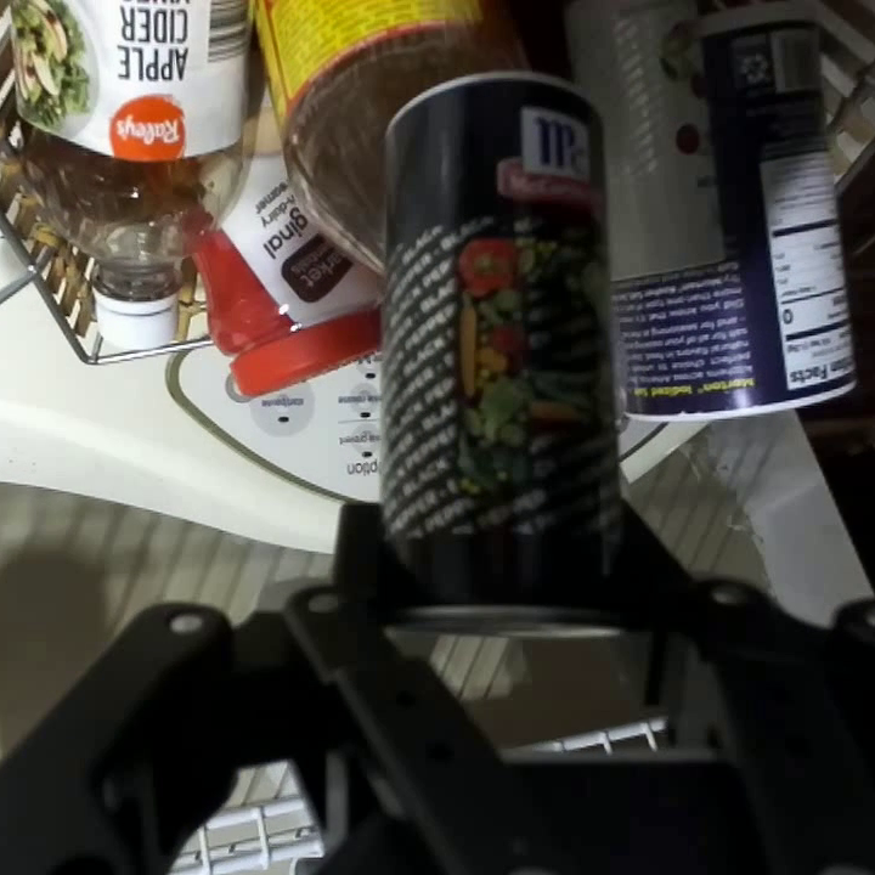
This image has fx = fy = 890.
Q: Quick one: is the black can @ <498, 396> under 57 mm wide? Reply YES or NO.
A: YES.
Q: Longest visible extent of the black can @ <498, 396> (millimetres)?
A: 92 mm.
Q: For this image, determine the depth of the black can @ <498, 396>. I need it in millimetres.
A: 138 mm.
